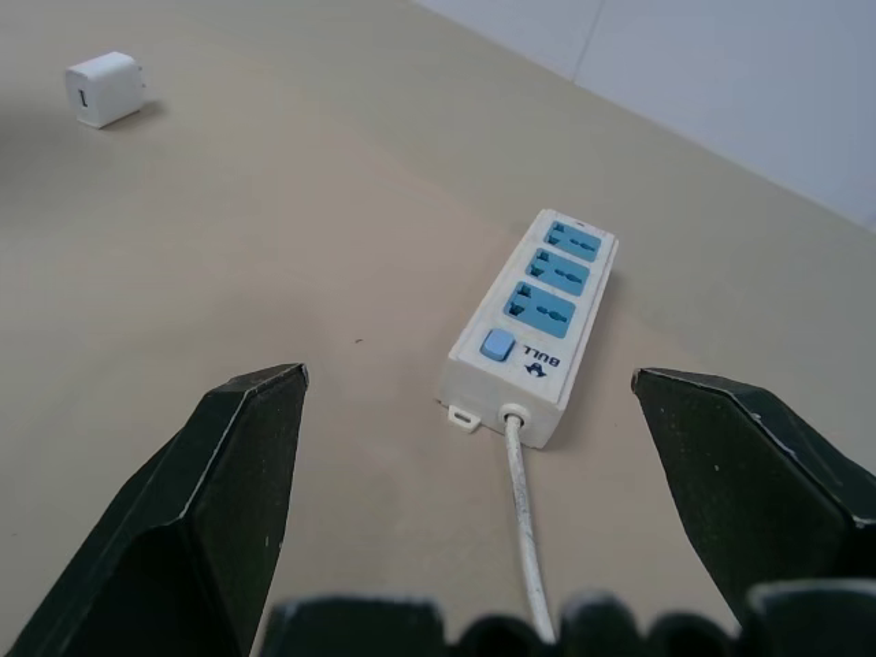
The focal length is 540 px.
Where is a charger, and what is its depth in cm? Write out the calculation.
Location: (104, 88)
Endpoints: (70, 102), (141, 78)
Size in the image = sqrt((141 - 70)**2 + (102 - 78)**2) = 75 px
Real size ~ 4.8 cm
Depth = focal length * real size / size in the image = 540 * 4.8 / 75 = 34.6 cm
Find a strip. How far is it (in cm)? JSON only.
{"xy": [537, 326], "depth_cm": 26.4}
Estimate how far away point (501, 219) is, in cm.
39.3
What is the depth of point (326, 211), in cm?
36.2
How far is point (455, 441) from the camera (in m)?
0.257
